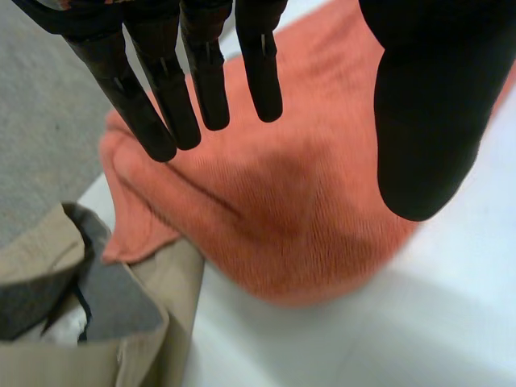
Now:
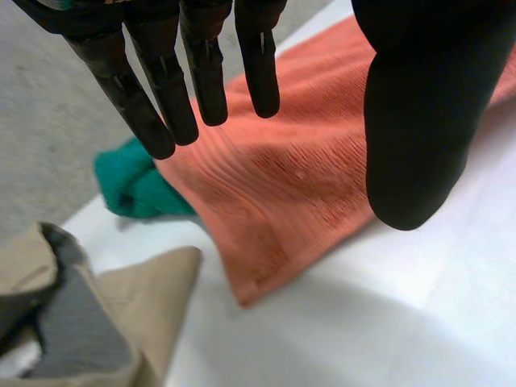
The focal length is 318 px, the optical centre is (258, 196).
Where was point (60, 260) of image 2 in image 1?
[85, 235]
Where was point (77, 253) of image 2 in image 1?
[99, 227]
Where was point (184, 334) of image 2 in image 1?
[203, 295]
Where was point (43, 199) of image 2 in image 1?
[57, 176]
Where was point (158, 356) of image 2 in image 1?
[184, 314]
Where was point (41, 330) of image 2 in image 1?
[82, 296]
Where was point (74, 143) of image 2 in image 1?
[77, 118]
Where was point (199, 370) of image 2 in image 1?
[218, 323]
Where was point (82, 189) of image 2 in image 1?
[92, 163]
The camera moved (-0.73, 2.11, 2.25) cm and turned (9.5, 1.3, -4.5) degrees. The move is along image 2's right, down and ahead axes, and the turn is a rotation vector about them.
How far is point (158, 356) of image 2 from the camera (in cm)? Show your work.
Match in image 1: (184, 314)
Lens distortion: small
Without the rotation = (184, 314) rotated by (-9.5, -1.3, 4.5) degrees = (158, 372)
Shift in y = 372 − 356 = 16 px
Pixels from centre = 372 − 196 = 176 px
Depth = (focal length × move down − pixels from centre × move ahead) ÷ shift = (318 × 2.11 − 176 × 2.25) ÷ 16 = (670.98 − 396) ÷ 16 = 274.98 ÷ 16 = 17.2 cm
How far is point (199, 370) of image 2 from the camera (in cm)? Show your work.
Match in image 1: (218, 323)
Lens distortion: small
Without the rotation = (218, 323) rotated by (-9.5, -1.3, 4.5) degrees = (194, 385)
Shift in y = 385 − 370 = 15 px
Pixels from centre = 385 − 196 = 189 px
Depth = (focal length × move down − pixels from centre × move ahead) ÷ shift = (318 × 2.11 − 189 × 2.25) ÷ 15 = (670.98 − 425.25) ÷ 15 = 245.73 ÷ 15 = 16.4 cm
